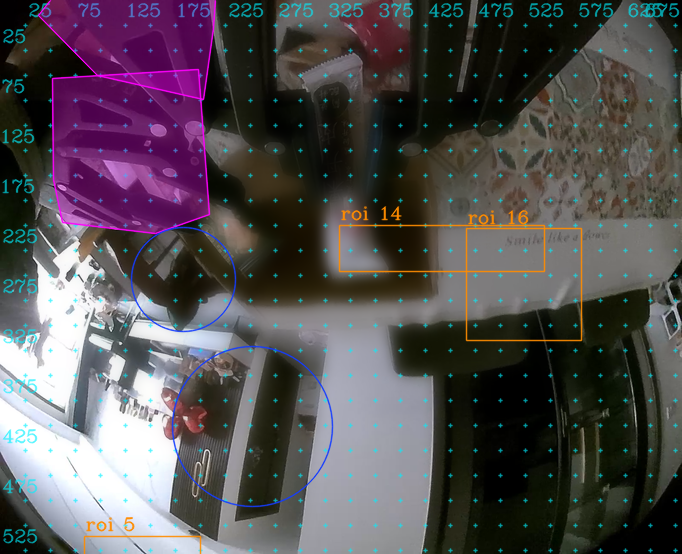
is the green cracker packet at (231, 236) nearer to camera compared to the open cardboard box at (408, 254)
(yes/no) Yes
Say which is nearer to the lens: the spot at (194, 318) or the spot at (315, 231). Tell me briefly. It looks like the spot at (315, 231) is nearer.
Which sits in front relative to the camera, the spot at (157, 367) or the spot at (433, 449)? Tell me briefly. The spot at (433, 449), I think.
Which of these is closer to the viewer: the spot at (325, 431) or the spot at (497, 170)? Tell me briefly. The closer one is the spot at (497, 170).
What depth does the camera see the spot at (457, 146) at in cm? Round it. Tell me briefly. That's 27 cm.
